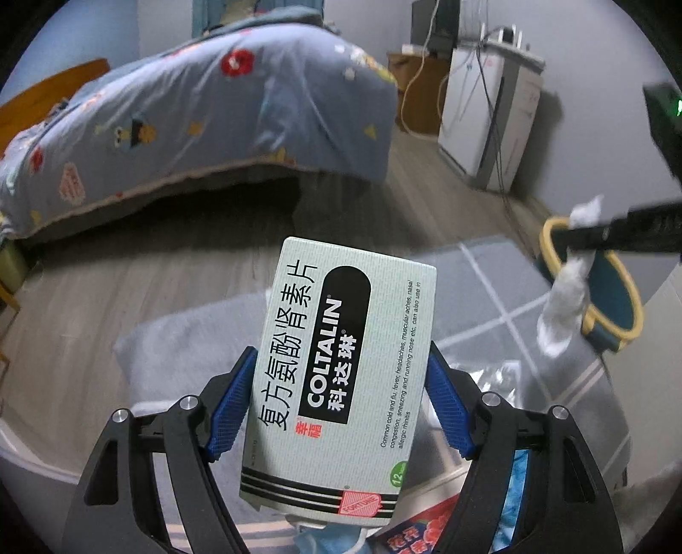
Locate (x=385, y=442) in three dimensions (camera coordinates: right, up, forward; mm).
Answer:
(17, -62, 86)

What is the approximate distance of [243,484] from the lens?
0.08 m

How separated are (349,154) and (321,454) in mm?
556

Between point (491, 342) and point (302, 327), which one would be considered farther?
point (491, 342)

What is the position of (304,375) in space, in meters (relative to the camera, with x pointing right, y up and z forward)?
(-0.014, -0.036, 0.096)

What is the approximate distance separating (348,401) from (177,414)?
0.205ft

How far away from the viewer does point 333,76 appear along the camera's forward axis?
41.5 cm

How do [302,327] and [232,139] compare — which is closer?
[302,327]

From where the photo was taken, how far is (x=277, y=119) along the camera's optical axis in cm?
45.4

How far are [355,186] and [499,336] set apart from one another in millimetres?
561

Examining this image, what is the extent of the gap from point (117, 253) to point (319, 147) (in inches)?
28.64

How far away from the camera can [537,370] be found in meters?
0.21

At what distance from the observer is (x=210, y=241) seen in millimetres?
661

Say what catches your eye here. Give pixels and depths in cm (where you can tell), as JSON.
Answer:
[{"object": "pale green Coltalin medicine box", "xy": [341, 379], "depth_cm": 9.7}, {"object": "bin", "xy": [614, 290]}, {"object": "red packet", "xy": [426, 529]}]

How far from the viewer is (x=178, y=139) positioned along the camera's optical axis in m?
0.46

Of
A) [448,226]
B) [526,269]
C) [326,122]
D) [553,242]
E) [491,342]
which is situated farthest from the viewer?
[448,226]

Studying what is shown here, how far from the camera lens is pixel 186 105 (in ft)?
1.36

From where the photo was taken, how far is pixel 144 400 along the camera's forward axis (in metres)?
0.18
